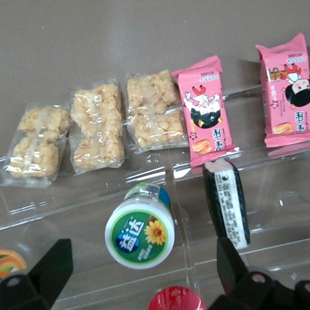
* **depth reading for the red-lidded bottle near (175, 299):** 20.4 cm
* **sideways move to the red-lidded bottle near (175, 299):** 2.1 cm right
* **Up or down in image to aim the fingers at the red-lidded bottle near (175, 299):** Down
